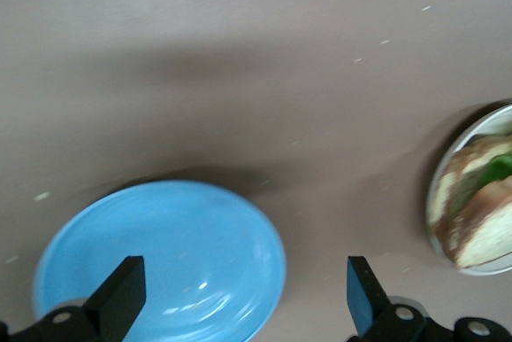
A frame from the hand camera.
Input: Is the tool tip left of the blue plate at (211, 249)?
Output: No
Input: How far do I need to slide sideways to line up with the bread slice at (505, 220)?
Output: 0.202 metres to the right to line up with the bread slice at (505, 220).
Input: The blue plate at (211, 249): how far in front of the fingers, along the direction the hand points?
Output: Roughly 0.142 metres.
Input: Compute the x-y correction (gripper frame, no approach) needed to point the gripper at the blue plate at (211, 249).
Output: The alignment correction needed for the blue plate at (211, 249) in the tool frame is 0.042 metres to the left and 0.056 metres down.
